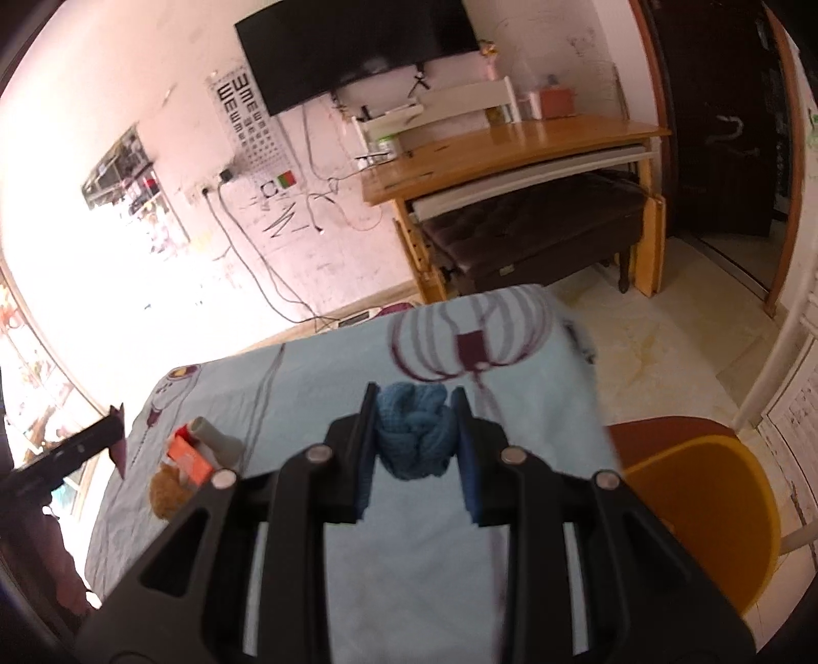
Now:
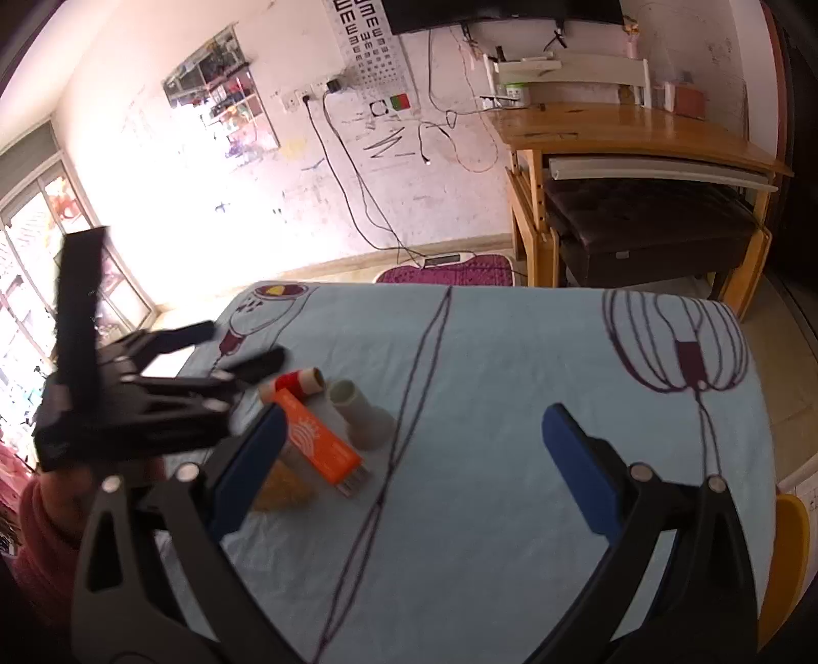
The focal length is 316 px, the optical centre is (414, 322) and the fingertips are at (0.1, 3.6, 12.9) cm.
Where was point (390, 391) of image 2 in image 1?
[241, 426]
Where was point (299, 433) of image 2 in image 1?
[185, 461]
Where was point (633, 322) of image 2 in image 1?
[416, 331]
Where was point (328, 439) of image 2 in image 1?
[198, 459]
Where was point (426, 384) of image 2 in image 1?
[261, 415]
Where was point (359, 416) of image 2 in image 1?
[215, 443]
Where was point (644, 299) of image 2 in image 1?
[432, 308]
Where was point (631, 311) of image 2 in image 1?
[417, 322]
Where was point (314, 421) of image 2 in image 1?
[194, 452]
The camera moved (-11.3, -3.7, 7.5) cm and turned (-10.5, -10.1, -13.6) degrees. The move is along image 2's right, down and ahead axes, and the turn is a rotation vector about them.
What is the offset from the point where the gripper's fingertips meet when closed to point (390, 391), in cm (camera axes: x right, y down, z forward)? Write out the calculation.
Match in image 1: (241, 426)
Lens distortion: too large to triangulate
Depth by eye ≈ 22.1 cm
Right of the camera = (x - centre x) × depth / focal length = (390 - 414) × 22.1 / 316 = -1.7 cm
Down from the camera = (y - centre y) × depth / focal length = (391 - 322) × 22.1 / 316 = 4.8 cm
Offset = (right, down, depth) - fingertips = (-1.7, 4.8, 22.1) - (0.1, 3.6, 12.9) = (-1.8, 1.2, 9.2) cm
Would the fingertips close on that exact spot? no
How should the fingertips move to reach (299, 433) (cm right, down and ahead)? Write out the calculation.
Match in image 1: (185, 461)
Lens distortion: too large to triangulate
Depth by eye ≈ 18.6 cm
Right of the camera ≈ -7.4 cm
Down from the camera ≈ 7.2 cm
Offset = (right, down, depth) - fingertips = (-7.4, 7.2, 18.6) - (0.1, 3.6, 12.9) = (-7.5, 3.6, 5.7) cm
Would the fingertips close on that exact spot? no
